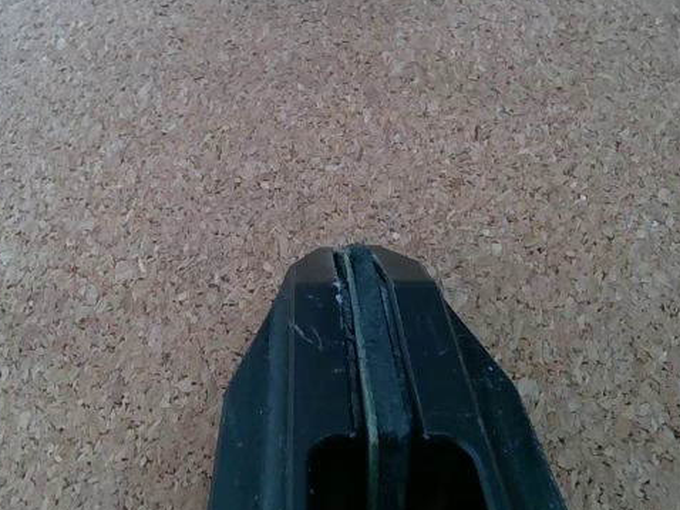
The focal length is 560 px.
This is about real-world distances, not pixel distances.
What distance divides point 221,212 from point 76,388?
43mm

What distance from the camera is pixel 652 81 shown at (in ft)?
0.401

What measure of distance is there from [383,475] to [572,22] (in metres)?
0.117

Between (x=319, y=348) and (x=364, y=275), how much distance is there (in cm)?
2.1

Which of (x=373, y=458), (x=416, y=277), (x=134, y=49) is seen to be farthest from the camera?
(x=134, y=49)

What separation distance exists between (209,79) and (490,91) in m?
0.065

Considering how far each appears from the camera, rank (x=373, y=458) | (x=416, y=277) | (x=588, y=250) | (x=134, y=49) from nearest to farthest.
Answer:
(x=373, y=458)
(x=416, y=277)
(x=588, y=250)
(x=134, y=49)

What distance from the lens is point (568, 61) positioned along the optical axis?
0.415 ft

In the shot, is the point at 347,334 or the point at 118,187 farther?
the point at 118,187

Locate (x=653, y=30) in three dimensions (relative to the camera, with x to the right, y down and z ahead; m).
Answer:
(0.071, -0.051, 0.129)

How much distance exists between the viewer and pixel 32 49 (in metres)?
0.142

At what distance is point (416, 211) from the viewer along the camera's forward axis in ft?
0.363

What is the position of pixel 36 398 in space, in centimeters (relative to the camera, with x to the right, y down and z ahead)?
(-5.4, 2.6, 9.7)

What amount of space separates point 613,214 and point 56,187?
11.5 cm

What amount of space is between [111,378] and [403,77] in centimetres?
8.8

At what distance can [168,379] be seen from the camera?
0.098 metres

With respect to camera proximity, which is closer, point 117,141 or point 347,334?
point 347,334

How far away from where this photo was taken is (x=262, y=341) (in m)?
0.077

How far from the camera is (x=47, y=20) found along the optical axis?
0.483 feet

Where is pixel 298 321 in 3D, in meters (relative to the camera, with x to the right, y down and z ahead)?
(-0.005, 0.008, 0.072)

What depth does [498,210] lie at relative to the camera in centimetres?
11.0

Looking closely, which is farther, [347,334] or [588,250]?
[588,250]

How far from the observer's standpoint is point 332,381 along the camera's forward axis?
0.064 metres
